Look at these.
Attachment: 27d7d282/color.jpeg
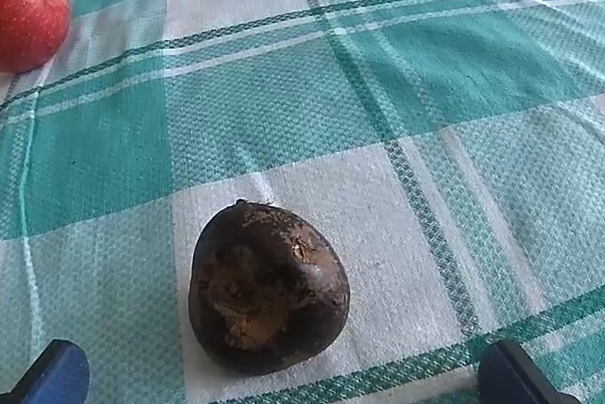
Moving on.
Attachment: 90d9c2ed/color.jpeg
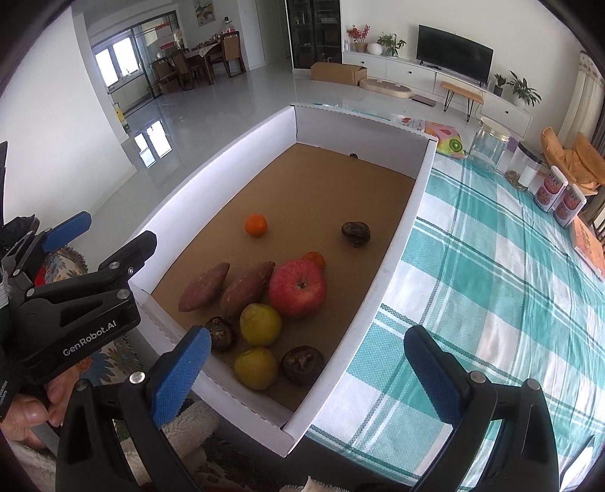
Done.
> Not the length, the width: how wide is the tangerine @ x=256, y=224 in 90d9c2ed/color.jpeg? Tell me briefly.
0.035 m, roughly.
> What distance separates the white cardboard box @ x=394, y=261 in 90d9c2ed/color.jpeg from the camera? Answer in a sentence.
It's about 0.209 m away.
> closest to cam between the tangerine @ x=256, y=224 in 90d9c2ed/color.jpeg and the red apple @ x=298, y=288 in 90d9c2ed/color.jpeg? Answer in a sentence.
The red apple is nearer.
